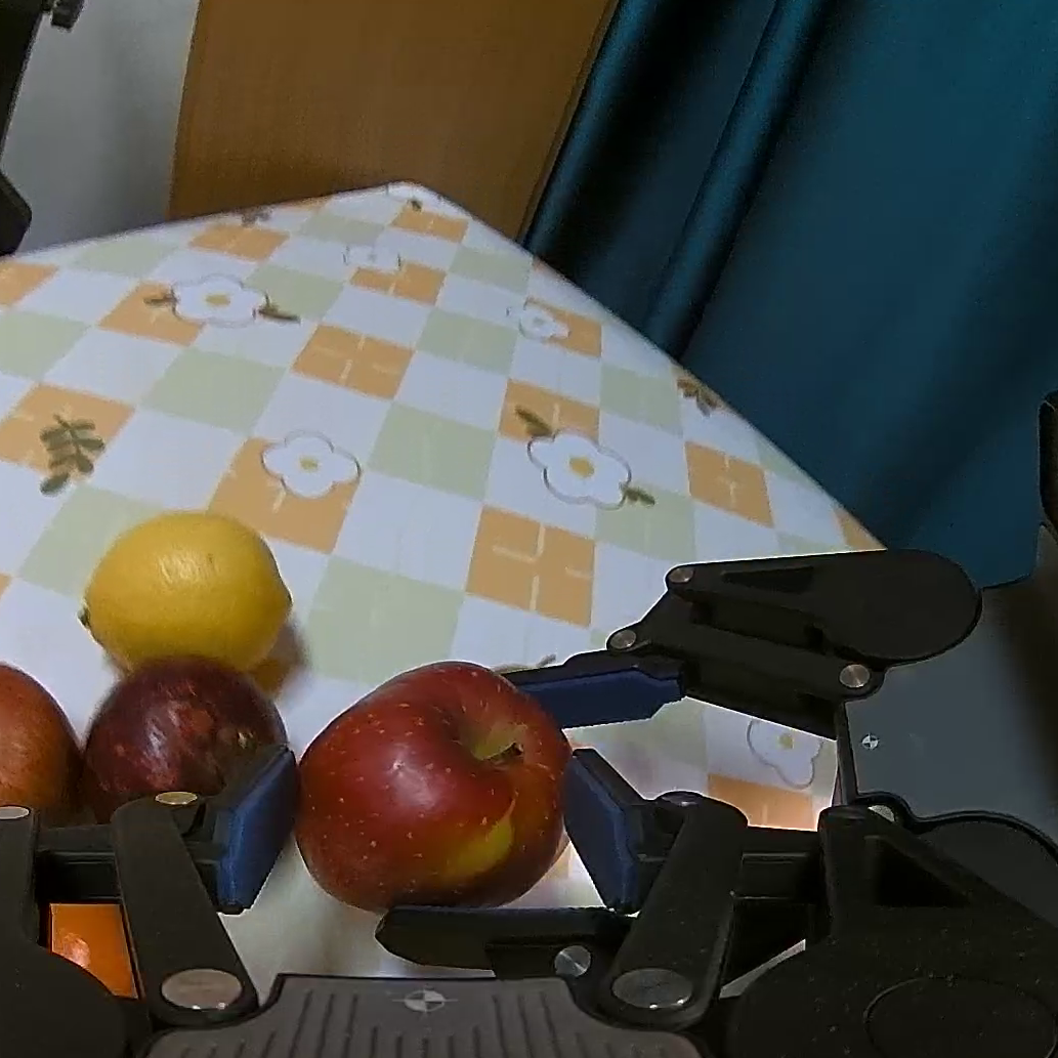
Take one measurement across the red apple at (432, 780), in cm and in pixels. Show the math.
Real span ≈ 5.3 cm
Edges: (424, 667), (441, 905)
Span in pixels = √((441 - 424)² + (905 - 667)²) = 239 px
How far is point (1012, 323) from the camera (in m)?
0.343
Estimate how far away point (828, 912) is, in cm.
7.0
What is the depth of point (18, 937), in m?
0.061
